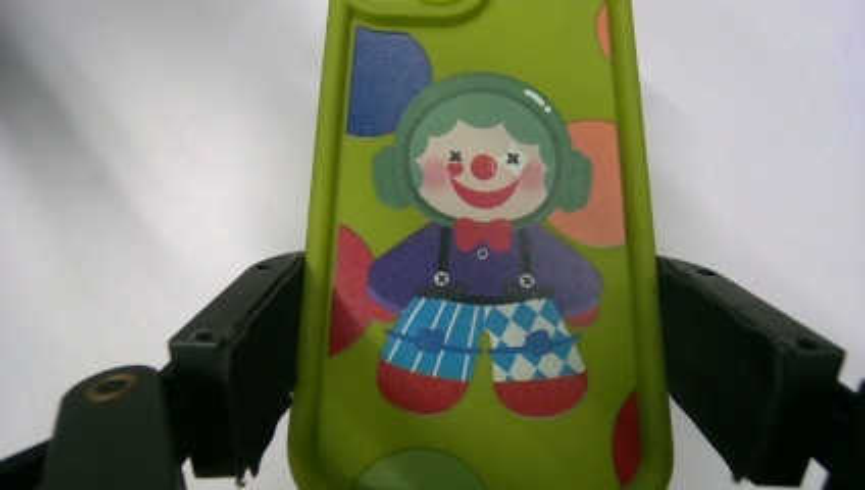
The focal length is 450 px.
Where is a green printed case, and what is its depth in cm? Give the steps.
Position in the image: (482, 358)
Opposite edges: (309, 245), (651, 245)
Size in pixels = 651 − 309 = 342 px
Real size ≈ 6.4 cm
Depth = focal length × real size / size in pixels = 450 × 6.4 / 342 = 8.4 cm
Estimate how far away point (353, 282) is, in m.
0.081
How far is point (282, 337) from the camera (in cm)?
7.4
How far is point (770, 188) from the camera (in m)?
0.163
